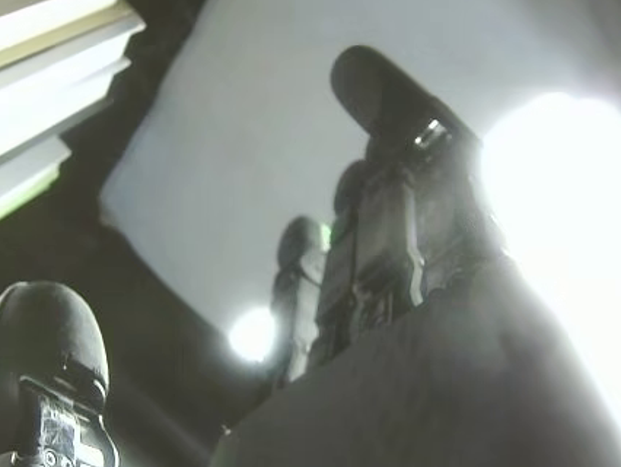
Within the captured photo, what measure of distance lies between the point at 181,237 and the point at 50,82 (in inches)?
11.44

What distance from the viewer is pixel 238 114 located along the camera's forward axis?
0.394 metres

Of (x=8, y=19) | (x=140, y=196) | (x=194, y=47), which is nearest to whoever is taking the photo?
(x=8, y=19)

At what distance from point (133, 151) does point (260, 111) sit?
0.180 m

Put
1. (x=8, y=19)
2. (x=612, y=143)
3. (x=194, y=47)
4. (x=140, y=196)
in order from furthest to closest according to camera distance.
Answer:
(x=140, y=196)
(x=194, y=47)
(x=612, y=143)
(x=8, y=19)

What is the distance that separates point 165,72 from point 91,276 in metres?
0.354

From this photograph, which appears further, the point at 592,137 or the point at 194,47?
the point at 194,47

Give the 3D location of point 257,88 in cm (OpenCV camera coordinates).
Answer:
(-3.9, -10.7, 37.0)

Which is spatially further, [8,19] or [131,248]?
[131,248]

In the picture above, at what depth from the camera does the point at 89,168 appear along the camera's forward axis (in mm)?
553

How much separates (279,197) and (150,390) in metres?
0.444

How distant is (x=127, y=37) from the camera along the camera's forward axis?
10.96 inches

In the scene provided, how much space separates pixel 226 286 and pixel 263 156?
19.0cm

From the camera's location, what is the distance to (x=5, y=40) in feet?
0.701

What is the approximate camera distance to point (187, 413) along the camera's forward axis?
708mm

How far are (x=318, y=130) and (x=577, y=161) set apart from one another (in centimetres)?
17.3

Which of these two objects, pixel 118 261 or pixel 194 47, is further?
pixel 118 261

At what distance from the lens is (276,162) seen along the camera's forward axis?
399mm

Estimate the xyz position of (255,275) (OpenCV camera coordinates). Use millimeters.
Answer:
(-56, 43, 493)

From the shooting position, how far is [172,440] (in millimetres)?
702

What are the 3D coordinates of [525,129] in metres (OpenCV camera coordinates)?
(0.128, -0.061, 0.289)

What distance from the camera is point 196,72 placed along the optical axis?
395 mm

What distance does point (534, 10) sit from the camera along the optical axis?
260mm
